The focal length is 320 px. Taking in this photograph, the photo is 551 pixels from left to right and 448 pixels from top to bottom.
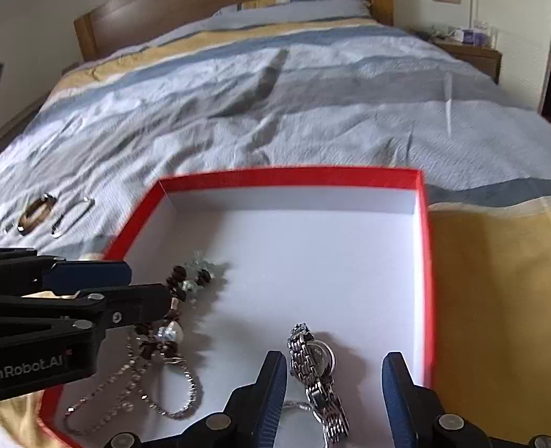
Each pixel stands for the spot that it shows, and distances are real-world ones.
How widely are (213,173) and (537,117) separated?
0.407 meters

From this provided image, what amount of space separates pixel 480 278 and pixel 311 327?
10.4cm

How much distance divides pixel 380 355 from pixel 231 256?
0.401 feet

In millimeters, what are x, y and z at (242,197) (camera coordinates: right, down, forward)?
(-25, -21, 250)

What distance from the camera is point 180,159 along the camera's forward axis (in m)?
0.346

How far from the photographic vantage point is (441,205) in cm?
21.3

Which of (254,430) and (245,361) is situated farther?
(245,361)

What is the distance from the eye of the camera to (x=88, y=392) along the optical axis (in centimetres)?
16.8

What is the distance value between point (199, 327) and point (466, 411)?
15.8 cm

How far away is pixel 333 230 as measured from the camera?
0.221 m

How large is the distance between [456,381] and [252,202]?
0.187 m

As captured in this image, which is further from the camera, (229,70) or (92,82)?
(92,82)

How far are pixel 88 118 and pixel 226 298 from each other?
2.650 feet

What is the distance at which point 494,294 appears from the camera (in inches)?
5.88

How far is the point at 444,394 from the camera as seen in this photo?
4.75 inches

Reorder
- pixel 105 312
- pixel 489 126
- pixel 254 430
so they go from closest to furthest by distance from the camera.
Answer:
pixel 254 430, pixel 105 312, pixel 489 126

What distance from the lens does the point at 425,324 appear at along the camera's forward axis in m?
0.129

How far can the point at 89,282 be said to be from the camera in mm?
166

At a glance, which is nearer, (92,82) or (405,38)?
(405,38)

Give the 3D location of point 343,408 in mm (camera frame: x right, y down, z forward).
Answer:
(31, 88, 135)

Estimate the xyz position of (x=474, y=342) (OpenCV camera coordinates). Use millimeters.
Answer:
(101, 58, 135)

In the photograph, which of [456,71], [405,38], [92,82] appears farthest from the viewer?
[92,82]

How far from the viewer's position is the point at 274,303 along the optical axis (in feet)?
0.624
